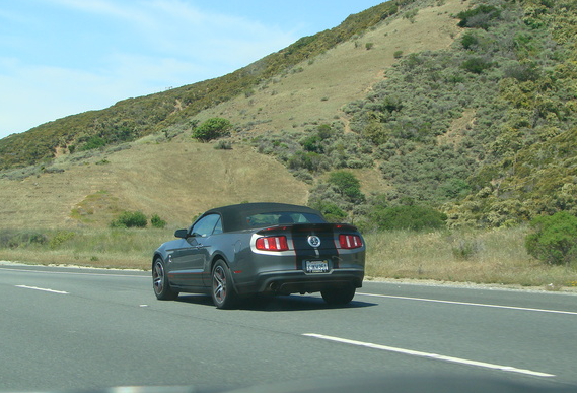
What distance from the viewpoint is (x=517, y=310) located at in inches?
437

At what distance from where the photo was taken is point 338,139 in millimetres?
63501

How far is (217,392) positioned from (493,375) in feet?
13.9

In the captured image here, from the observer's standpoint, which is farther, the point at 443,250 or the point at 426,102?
the point at 426,102

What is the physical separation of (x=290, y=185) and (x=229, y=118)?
21165 millimetres

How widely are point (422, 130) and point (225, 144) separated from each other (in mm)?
17752

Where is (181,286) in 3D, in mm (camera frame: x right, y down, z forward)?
(-1907, 1602, 13077)

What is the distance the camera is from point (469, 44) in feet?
240

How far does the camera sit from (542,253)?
682 inches

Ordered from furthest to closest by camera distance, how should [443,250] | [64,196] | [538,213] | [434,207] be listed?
[64,196]
[434,207]
[538,213]
[443,250]

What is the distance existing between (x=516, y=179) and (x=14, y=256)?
25.3 metres

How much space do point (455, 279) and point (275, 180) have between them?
4354cm

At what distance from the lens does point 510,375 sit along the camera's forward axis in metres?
6.41

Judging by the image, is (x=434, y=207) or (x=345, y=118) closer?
(x=434, y=207)

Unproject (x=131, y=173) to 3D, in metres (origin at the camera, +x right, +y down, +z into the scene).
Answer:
(-13.22, -1.96, 62.00)

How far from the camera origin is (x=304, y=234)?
440 inches

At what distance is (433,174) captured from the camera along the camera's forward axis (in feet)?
182

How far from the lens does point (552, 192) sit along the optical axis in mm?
30750

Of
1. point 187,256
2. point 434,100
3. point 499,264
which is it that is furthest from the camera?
point 434,100

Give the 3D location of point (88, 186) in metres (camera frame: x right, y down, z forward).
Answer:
(-15.89, -0.81, 58.71)

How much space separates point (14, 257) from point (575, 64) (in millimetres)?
49276

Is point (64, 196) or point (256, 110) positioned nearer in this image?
point (64, 196)

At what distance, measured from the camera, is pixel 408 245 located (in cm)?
2241
